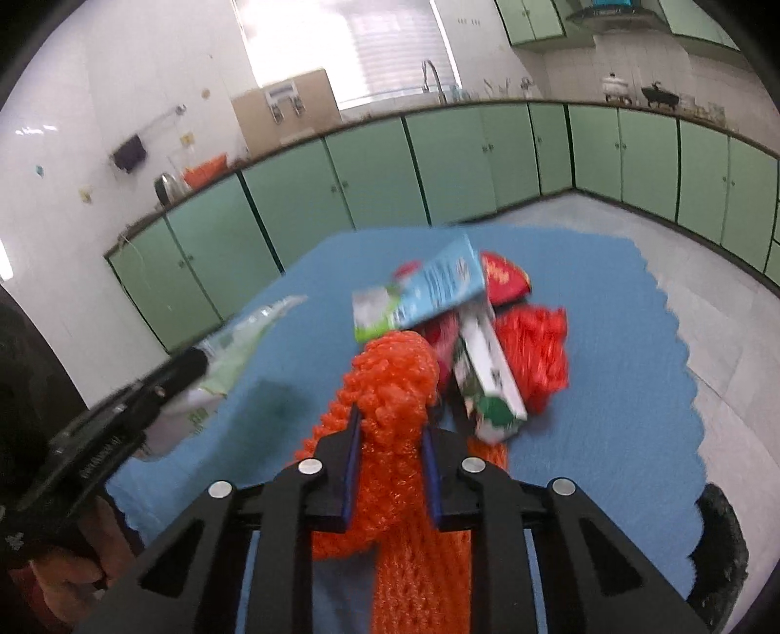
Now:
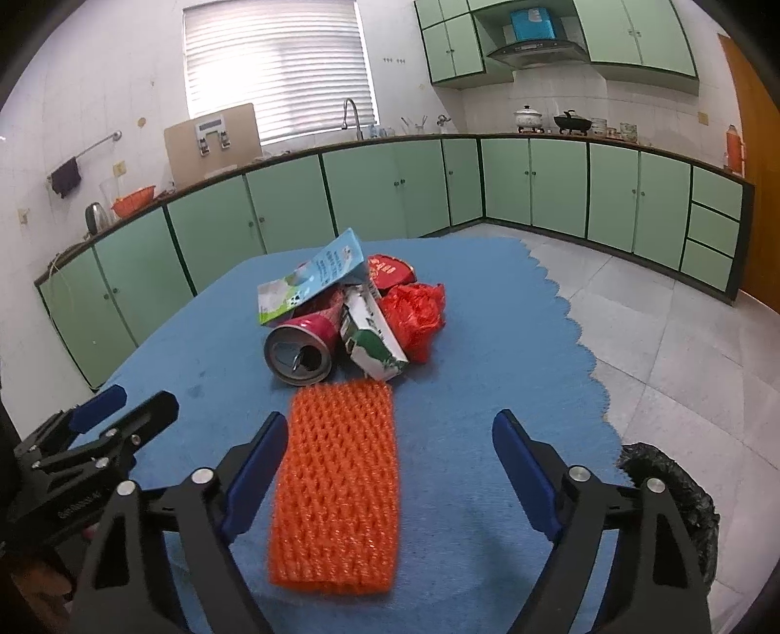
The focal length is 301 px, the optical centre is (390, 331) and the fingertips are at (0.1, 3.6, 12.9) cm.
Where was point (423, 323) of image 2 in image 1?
[553, 380]
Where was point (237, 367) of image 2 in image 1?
[329, 387]
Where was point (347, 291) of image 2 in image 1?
[461, 315]
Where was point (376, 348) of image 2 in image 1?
[501, 417]
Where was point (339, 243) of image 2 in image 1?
[452, 251]
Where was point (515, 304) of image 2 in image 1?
[632, 344]
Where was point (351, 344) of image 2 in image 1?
[474, 409]
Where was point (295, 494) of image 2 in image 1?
[402, 579]
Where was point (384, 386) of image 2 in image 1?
[502, 450]
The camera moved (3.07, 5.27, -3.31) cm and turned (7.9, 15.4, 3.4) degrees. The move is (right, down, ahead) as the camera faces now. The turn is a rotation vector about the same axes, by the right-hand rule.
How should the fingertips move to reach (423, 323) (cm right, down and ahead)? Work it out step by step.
Match in image 1: (553, 380)
Lens distortion: significant, but it mostly cancels in the depth
With the camera's turn undone = (553, 380) rotated by (-7.9, -15.4, -3.4) degrees = (466, 410)
Shift in y = 410 - 323 = 87 px
Pixels from centre = 410 - 331 = 79 px
Depth = (focal length * move down - pixels from centre * move ahead) / shift = (301 * 5.27 - 79 * (-3.31)) / 87 = (1586.27 - (-261.49)) / 87 = 1847.76 / 87 = 21.2 cm
Right of the camera = (x - centre x) * depth / focal length = (423 - 390) * 21.2 / 301 = 2.3 cm
Down from the camera = (y - centre y) * depth / focal length = (323 - 331) * 21.2 / 301 = -0.6 cm
From the fingertips = (right, down, depth) - fingertips = (2.3, -0.6, 21.2) - (0.1, 3.6, 12.9) = (2.2, -4.2, 8.3) cm
Between the fingers? no
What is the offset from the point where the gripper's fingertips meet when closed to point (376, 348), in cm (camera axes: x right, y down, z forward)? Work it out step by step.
Match in image 1: (501, 417)
Lens distortion: small
With the camera's turn undone = (501, 417) rotated by (-7.9, -15.4, -3.4) degrees = (424, 453)
Shift in y = 453 - 348 = 105 px
Pixels from centre = 453 - 331 = 122 px
Depth = (focal length * move down - pixels from centre * move ahead) / shift = (301 * 5.27 - 122 * (-3.31)) / 105 = (1586.27 - (-403.82)) / 105 = 1990.09 / 105 = 19.0 cm
Right of the camera = (x - centre x) * depth / focal length = (376 - 390) * 19.0 / 301 = -0.9 cm
Down from the camera = (y - centre y) * depth / focal length = (348 - 331) * 19.0 / 301 = 1.1 cm
From the fingertips = (right, down, depth) - fingertips = (-0.9, 1.1, 19.0) - (0.1, 3.6, 12.9) = (-1.0, -2.5, 6.1) cm
Between the fingers? no
